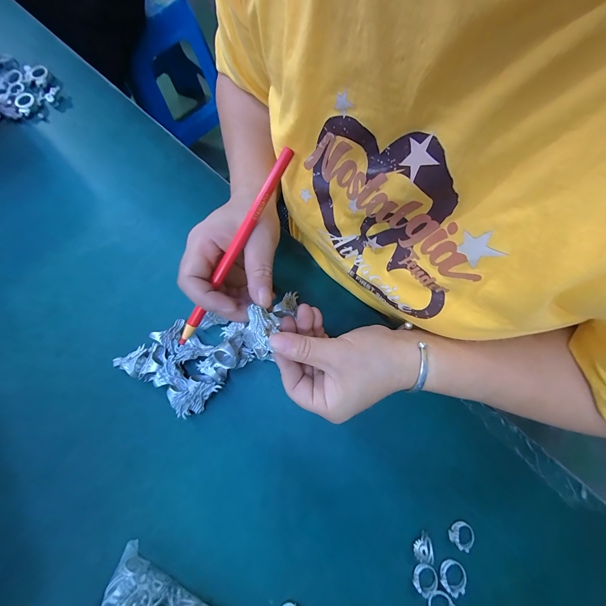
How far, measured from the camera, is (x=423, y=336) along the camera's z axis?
219mm

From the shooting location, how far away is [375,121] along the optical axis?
0.526ft

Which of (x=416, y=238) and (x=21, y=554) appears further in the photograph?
(x=21, y=554)

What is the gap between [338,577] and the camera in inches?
9.87

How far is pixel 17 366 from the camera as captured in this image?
0.307m

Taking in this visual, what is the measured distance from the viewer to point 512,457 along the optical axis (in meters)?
0.274

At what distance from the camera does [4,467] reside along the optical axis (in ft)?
0.921

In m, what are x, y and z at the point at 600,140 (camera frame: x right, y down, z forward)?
(0.108, -0.059, 0.100)

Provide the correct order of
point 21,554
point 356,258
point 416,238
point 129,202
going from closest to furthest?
point 416,238, point 356,258, point 21,554, point 129,202

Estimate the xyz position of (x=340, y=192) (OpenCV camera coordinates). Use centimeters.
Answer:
(2.8, -8.4, 21.1)

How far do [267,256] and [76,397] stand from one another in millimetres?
268

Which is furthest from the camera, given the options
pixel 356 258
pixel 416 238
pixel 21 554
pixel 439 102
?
pixel 21 554

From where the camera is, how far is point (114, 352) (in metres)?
0.304

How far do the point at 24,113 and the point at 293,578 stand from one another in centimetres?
64.4

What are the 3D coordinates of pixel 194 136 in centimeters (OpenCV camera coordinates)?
(-39.6, -60.6, 100.8)

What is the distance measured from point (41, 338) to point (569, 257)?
1.510 feet

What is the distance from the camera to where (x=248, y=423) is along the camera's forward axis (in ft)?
0.917

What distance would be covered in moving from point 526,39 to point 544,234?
0.247 ft

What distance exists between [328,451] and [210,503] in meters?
0.122

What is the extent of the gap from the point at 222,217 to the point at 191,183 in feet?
0.633

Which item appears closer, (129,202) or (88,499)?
(88,499)

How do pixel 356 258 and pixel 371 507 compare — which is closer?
pixel 356 258

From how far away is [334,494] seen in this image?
10.53 inches
